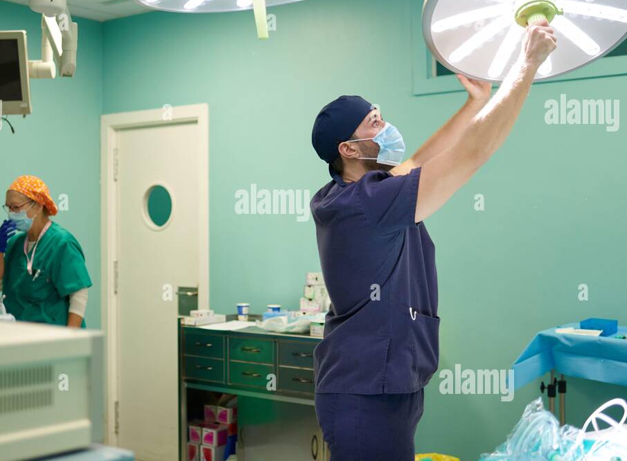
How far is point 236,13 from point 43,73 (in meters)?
1.65

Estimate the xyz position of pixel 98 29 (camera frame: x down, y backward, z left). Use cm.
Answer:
(-134, -486, 143)

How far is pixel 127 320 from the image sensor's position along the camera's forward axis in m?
4.76

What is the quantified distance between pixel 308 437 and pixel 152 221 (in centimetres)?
172

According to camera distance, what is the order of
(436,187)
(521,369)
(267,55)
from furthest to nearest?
(267,55), (521,369), (436,187)

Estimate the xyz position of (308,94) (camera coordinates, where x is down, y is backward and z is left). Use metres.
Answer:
(-0.75, -4.08, 0.03)

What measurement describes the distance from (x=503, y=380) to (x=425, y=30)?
2434 millimetres

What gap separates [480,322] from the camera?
3572mm

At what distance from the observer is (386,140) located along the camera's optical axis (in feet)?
6.75

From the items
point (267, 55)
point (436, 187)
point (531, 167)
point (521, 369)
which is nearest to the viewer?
point (436, 187)

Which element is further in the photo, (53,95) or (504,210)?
(53,95)

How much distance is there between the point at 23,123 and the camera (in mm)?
4332

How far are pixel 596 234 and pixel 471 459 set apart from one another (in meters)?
1.22

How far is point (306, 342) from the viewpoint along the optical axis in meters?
3.52

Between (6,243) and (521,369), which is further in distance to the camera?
(6,243)

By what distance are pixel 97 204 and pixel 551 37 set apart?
3853 mm

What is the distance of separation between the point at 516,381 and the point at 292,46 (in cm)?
222

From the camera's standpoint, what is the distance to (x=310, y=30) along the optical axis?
160 inches

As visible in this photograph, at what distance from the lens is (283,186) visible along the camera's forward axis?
13.7 feet

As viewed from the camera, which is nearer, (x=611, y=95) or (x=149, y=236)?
(x=611, y=95)

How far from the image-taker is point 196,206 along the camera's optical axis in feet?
14.7

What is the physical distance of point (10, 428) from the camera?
0.83 metres

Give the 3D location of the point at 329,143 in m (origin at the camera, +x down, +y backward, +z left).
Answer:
(-0.24, -2.04, -0.04)
